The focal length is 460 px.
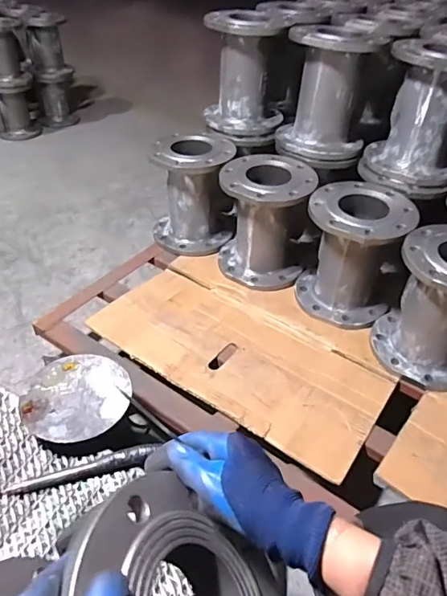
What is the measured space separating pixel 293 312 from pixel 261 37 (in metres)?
0.635

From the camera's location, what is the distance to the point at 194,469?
0.377m

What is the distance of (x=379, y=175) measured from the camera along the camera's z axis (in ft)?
3.395

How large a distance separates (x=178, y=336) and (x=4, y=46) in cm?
151.0

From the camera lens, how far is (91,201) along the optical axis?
1.648m

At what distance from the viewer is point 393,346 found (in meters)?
0.948

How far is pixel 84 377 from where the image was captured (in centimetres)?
74.9

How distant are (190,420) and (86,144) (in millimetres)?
1599

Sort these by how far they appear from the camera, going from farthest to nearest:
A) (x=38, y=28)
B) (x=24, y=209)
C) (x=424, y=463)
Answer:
(x=38, y=28) → (x=24, y=209) → (x=424, y=463)

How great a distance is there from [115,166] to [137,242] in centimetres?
71.1

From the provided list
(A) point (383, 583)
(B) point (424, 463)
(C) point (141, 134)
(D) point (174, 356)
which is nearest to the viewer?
(A) point (383, 583)

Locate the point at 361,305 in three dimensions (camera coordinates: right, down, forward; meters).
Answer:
(0.307, 0.017, 1.027)

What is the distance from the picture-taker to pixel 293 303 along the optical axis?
106.9 centimetres

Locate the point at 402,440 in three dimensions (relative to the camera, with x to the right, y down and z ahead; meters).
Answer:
(0.308, 0.246, 0.793)

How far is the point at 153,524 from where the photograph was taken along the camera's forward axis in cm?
33.9

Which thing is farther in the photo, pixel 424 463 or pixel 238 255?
pixel 238 255

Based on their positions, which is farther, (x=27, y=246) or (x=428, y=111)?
(x=27, y=246)

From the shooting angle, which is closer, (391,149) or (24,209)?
(391,149)

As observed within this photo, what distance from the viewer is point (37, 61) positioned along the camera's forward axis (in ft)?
6.386

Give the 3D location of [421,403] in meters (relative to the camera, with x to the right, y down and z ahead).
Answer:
(0.373, 0.199, 0.868)

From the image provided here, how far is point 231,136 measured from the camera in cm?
118.5

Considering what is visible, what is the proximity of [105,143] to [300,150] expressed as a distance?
128.6cm

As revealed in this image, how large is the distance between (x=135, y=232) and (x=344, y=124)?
0.728 meters
